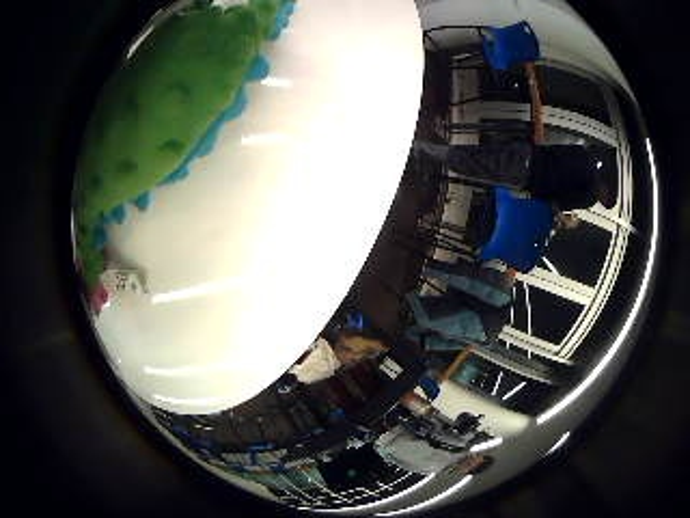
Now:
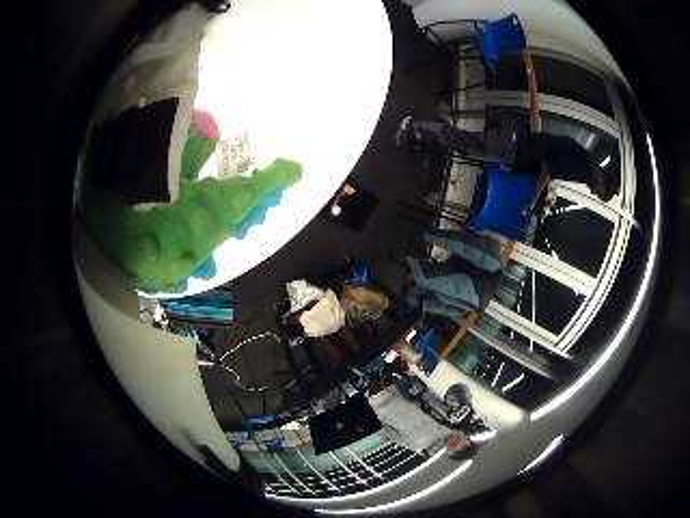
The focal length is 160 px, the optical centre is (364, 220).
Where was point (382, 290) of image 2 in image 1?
[381, 336]
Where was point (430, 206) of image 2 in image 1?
[426, 230]
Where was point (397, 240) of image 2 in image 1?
[393, 270]
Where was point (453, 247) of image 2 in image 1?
[458, 282]
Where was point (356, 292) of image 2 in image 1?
[353, 343]
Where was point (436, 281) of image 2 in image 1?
[441, 323]
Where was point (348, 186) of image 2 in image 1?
hidden
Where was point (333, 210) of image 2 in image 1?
hidden
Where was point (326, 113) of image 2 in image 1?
[286, 163]
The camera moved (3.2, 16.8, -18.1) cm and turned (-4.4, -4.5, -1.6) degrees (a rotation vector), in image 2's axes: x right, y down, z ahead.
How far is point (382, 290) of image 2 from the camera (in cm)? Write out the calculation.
Match in image 1: (381, 336)
Lens distortion: too large to triangulate
Depth by eye ≈ 108.2 cm
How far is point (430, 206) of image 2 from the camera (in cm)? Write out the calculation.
Match in image 1: (426, 230)
Lens distortion: small
Without the rotation = (426, 230) rotated by (4.4, 4.5, 1.6) degrees = (441, 220)
Disparity in y = 220 − 206 = 14 px
Pixels from centre = 220 − 220 = 0 px
Depth = (focal length × move down − pixels from centre × move ahead) ÷ disparity = (160 × 16.8 − 0 × (-18.1)) ÷ 14 = (2688 − 0) ÷ 14 = 2688 ÷ 14 = 192.0 cm
